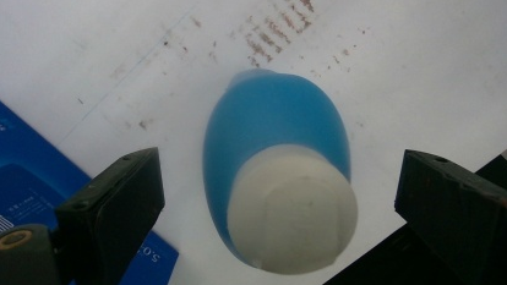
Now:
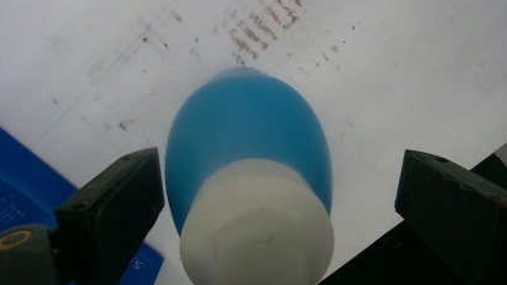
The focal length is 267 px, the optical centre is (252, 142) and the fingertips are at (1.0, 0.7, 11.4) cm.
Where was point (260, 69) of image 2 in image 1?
[275, 70]
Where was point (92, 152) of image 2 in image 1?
[113, 150]
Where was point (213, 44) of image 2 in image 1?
[230, 48]
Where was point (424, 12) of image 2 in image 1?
[432, 18]
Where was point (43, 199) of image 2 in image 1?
[69, 194]
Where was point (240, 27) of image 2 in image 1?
[256, 32]
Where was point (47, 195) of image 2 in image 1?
[72, 189]
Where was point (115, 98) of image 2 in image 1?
[136, 98]
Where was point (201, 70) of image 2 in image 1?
[218, 72]
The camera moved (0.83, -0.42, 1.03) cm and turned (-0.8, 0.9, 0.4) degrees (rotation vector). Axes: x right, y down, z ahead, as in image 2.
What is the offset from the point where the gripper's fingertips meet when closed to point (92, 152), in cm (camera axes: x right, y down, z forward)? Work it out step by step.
Same point in image 1: (113, 150)
Lens distortion: small
Without the rotation = (113, 150) rotated by (0.8, -0.9, -0.4) degrees = (108, 147)
Shift in x = 108 − 92 = 16 px
Pixels from centre = 108 − 252 = -144 px
Depth = (focal length × move right − pixels from centre × move ahead) ÷ shift = (267 × 0.83 − (-144) × 1.03) ÷ 16 = (221.61 − (-148.32)) ÷ 16 = 369.93 ÷ 16 = 23.1 cm
Right of the camera ≈ -14.0 cm
Down from the camera ≈ 0.9 cm
Offset = (right, down, depth) − fingertips = (-14.0, 0.9, 23.1) − (1.0, 0.7, 11.4) = (-15.0, 0.2, 11.7) cm
Between the fingers? no
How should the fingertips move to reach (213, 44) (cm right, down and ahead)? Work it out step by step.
Same point in image 1: (230, 48)
Lens distortion: small
Without the rotation = (230, 48) rotated by (0.8, -0.9, -0.4) degrees = (225, 44)
Shift in x = 225 − 213 = 12 px
Pixels from centre = 225 − 252 = -27 px
Depth = (focal length × move right − pixels from centre × move ahead) ÷ shift = (267 × 0.83 − (-27) × 1.03) ÷ 12 = (221.61 − (-27.81)) ÷ 12 = 249.42 ÷ 12 = 20.8 cm
Right of the camera = (x − centre x) × depth ÷ focal length = (213 − 252) × 20.8 ÷ 267 = -3.0 cm
Down from the camera = (y − centre y) × depth ÷ focal length = (44 − 142) × 20.8 ÷ 267 = -7.6 cm
Offset = (right, down, depth) − fingertips = (-3.0, -7.6, 20.8) − (1.0, 0.7, 11.4) = (-4.0, -8.3, 9.4) cm
Between the fingers? no
